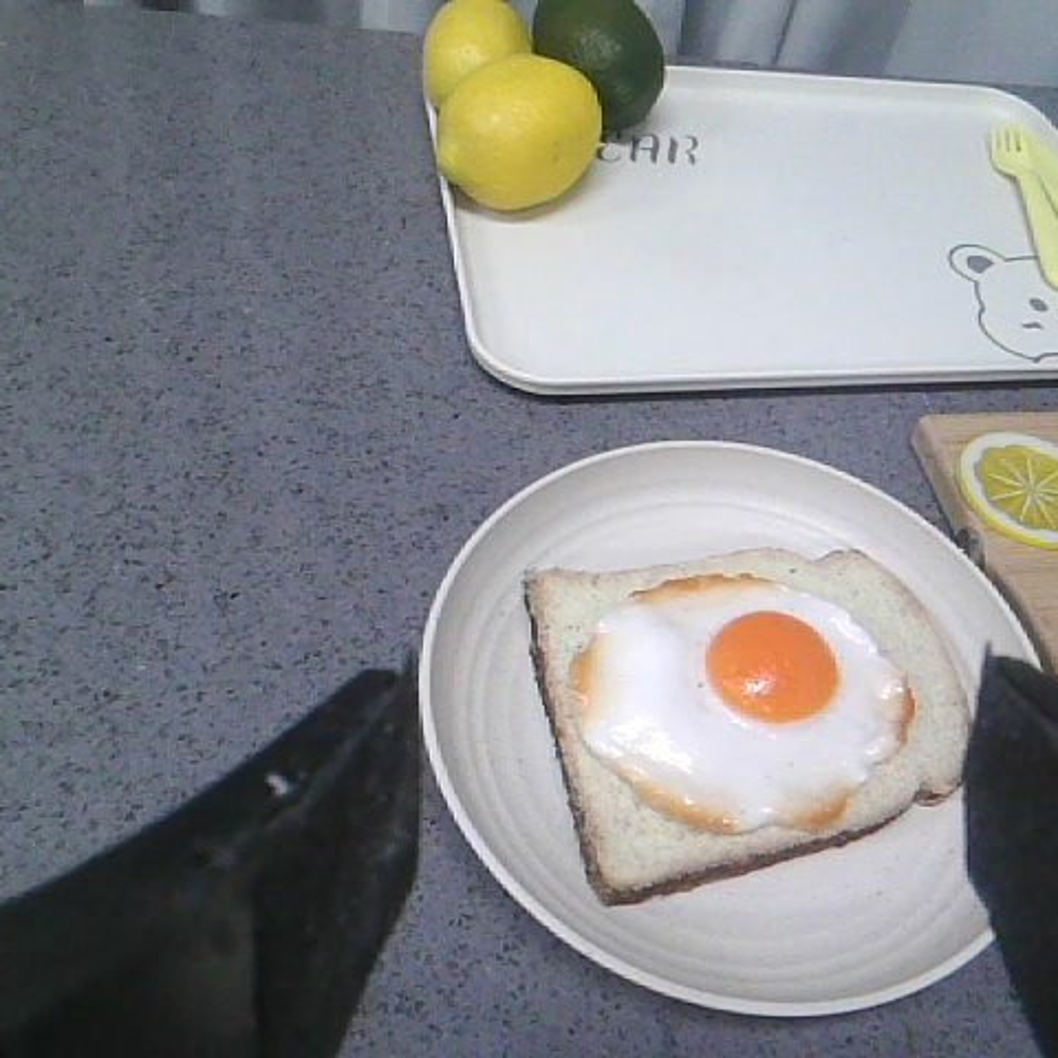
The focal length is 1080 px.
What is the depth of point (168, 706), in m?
0.318
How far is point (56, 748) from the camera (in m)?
0.303
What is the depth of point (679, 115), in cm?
61.0
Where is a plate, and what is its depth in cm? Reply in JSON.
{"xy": [490, 728], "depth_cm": 32.7}
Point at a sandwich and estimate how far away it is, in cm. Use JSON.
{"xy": [743, 706], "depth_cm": 32.6}
